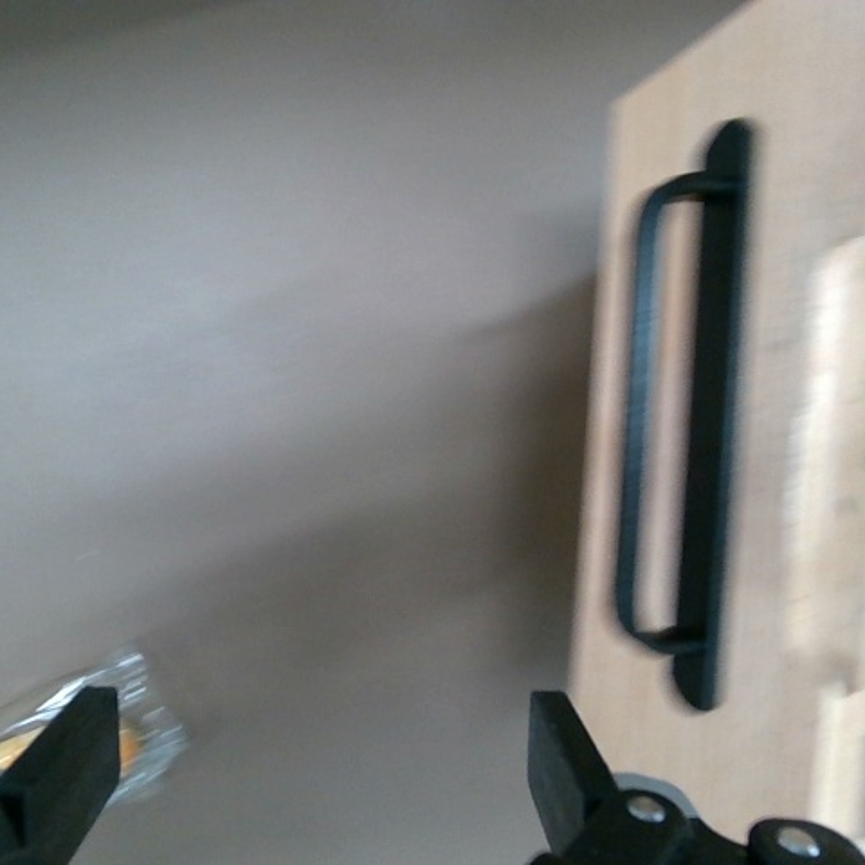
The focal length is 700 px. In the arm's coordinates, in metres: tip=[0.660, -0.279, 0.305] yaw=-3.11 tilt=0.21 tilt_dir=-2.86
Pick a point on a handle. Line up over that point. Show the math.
Handle: at (712, 415)
Spot straight below the gripper: (255, 470)
Offset right in the image ≈ 0.131 m
Offset up in the image ≈ 0.052 m
Image right, in the arm's axes = (cos(yaw), sin(yaw)) = (cos(-3.11), sin(-3.11)) = (-1.000, -0.032)
Image up, in the arm's axes = (-sin(yaw), cos(yaw)) = (0.032, -1.000)
Move = offset right × image right + offset up × image up = 0.131 × (-1.000, -0.032) + 0.052 × (0.032, -1.000) = (-0.129, -0.056) m
New position = tip + move = (0.660, -0.279) + (-0.129, -0.056) = (0.531, -0.335) m
Length of the move = √((-0.129)² + (-0.056)²) = 0.141 m
Lined up before moving (within 0.02 m)? 0.141 ≥ 0.02, so no
